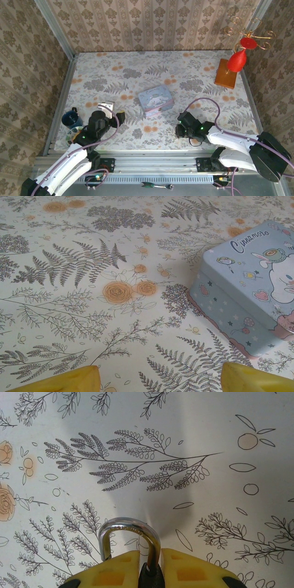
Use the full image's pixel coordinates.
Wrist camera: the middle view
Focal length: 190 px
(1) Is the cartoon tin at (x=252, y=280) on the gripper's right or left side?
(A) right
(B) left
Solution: A
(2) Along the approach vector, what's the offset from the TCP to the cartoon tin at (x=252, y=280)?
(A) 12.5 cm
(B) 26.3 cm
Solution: A
